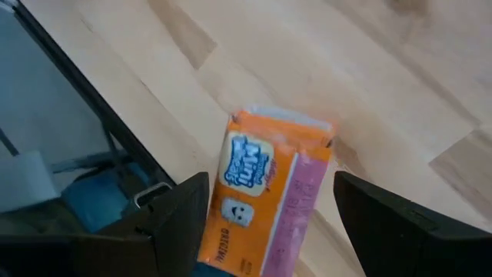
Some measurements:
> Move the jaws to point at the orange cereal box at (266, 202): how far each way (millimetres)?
4 mm left and 1 mm down
